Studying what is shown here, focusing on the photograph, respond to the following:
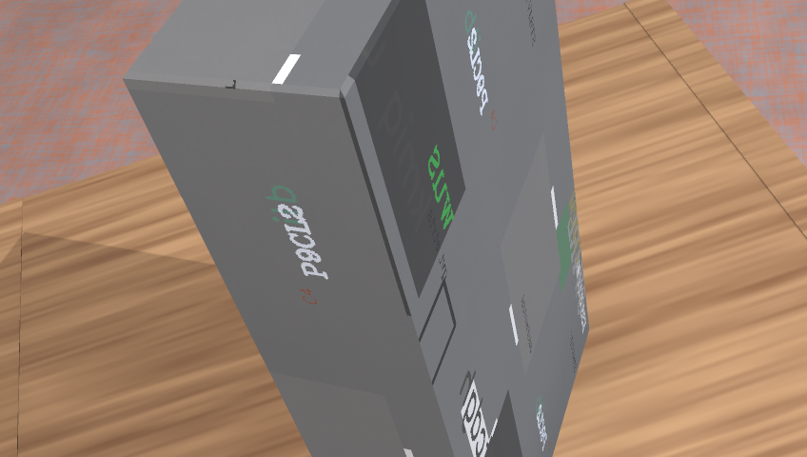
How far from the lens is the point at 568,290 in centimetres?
28.1

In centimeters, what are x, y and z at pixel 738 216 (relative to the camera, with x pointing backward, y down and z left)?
(-33.6, -0.4, -11.1)

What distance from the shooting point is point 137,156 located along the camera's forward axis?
0.94 m

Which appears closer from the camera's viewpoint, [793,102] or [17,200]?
[17,200]

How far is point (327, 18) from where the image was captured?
5.80 inches

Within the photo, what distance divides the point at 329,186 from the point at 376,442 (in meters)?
0.08

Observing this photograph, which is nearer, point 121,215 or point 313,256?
point 313,256

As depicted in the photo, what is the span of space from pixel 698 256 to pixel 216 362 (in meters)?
0.16

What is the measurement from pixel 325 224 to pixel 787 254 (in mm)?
211

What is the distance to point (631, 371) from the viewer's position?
11.95 inches

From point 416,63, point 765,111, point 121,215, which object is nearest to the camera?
point 416,63

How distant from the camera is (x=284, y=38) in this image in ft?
0.48

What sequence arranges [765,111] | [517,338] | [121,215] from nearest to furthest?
1. [517,338]
2. [121,215]
3. [765,111]

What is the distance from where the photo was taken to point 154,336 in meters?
0.35

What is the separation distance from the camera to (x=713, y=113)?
0.37 m

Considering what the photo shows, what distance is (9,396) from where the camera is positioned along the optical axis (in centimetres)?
34.4

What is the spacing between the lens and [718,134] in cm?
36.3

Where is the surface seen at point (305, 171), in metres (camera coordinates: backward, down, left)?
(-0.150, -0.008, 0.014)

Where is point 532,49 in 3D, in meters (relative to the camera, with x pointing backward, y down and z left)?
(-0.216, -0.038, -0.027)

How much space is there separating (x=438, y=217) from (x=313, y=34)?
4.4 centimetres

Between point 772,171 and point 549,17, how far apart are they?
15.4 cm

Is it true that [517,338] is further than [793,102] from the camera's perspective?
No

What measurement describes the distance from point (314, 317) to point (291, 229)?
24mm
